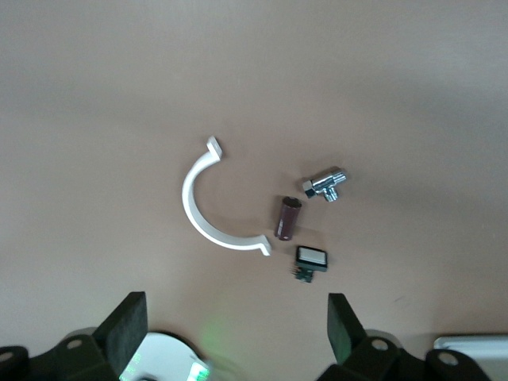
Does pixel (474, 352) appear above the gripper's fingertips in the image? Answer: no
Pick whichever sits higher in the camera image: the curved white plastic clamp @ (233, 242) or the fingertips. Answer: the curved white plastic clamp @ (233, 242)
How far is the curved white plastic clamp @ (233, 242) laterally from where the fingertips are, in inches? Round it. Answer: left: 1
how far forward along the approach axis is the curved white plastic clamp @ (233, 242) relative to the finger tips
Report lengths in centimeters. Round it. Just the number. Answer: 33
